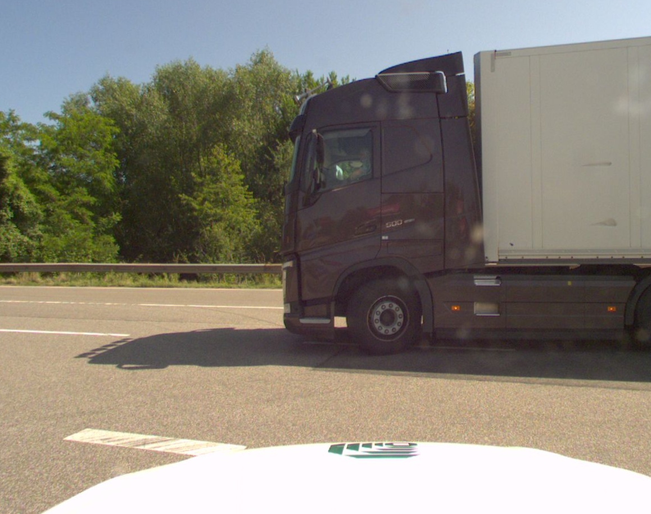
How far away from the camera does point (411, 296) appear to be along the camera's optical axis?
720cm

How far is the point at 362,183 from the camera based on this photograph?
23.7 ft

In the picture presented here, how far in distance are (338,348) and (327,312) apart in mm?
507

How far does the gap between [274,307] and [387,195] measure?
5.83 metres

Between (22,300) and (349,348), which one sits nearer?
(349,348)

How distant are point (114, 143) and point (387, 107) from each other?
31044 millimetres

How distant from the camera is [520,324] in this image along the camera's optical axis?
22.8ft

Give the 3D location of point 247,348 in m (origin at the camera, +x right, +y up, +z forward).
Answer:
(-1.04, -1.26, 7.81)

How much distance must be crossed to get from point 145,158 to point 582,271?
30.8 m

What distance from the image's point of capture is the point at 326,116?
290 inches

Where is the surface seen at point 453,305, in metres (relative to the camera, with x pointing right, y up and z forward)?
(1.72, -0.62, 7.05)

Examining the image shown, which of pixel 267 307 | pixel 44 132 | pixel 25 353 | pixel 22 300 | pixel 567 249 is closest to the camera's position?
pixel 567 249

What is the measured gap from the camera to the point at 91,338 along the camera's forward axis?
30.1 ft

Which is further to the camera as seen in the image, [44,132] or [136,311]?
[44,132]

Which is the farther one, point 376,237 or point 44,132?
point 44,132

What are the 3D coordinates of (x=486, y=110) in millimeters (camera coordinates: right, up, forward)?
(2231, 1972, 7228)

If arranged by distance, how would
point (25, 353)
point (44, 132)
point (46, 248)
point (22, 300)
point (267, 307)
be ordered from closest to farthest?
point (25, 353) → point (267, 307) → point (22, 300) → point (46, 248) → point (44, 132)

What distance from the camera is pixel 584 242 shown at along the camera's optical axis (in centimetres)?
713

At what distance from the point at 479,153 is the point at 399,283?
6.54 ft

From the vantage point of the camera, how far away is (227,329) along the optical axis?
945cm

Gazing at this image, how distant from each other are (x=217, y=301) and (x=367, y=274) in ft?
22.4

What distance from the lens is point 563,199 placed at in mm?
7124

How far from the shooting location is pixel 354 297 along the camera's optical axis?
8364 millimetres
